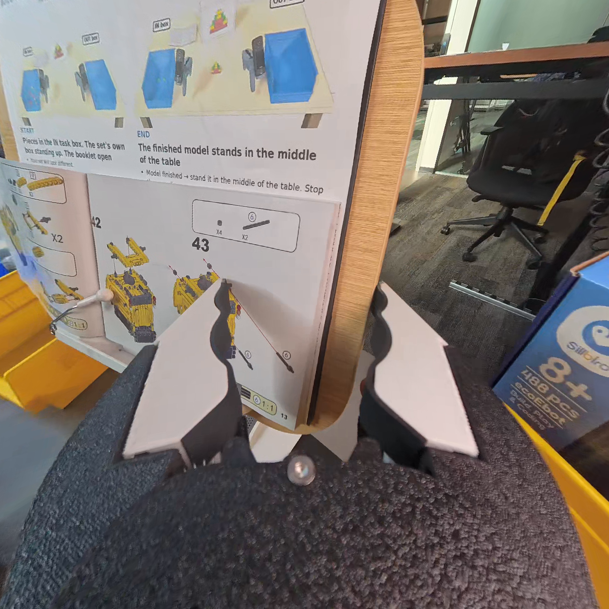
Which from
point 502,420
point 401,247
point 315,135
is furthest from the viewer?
point 401,247

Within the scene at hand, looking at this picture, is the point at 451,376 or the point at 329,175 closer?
the point at 451,376

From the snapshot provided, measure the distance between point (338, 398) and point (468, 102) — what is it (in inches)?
157.28

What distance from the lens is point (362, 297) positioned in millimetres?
123

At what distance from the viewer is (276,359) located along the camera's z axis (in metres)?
0.146

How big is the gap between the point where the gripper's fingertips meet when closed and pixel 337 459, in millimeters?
235

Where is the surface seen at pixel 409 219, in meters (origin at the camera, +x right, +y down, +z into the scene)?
(0.934, -0.757, 2.264)

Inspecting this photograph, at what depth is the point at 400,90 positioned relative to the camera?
0.325 ft

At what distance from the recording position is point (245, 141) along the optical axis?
0.126m

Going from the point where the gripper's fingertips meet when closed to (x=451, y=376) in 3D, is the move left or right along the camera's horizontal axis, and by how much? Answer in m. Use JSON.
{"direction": "right", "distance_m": 0.044}

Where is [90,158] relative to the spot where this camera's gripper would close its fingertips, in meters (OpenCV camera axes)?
(-0.143, -0.083, 0.019)

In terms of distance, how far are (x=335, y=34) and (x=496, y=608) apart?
165mm

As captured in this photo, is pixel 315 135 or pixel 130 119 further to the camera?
pixel 130 119

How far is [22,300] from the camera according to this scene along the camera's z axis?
42.9cm

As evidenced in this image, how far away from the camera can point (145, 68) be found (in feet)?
0.458

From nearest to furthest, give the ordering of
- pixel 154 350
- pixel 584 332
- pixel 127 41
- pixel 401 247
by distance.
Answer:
pixel 154 350, pixel 127 41, pixel 584 332, pixel 401 247

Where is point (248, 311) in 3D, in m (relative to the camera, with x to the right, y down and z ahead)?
(-0.032, 0.004, 0.146)

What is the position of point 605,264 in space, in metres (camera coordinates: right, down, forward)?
(0.188, -0.025, 0.159)

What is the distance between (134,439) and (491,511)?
0.077m

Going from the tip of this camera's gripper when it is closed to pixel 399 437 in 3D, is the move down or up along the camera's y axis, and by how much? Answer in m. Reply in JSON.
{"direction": "down", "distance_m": 0.049}

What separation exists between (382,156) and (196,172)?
0.324ft

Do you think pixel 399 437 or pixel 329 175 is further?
pixel 329 175

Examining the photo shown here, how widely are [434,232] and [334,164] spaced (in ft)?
7.446

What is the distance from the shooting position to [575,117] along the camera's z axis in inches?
50.52

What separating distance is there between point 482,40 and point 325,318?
3.697 metres

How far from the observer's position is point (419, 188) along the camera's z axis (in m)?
2.797

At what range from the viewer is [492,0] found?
87.02 inches
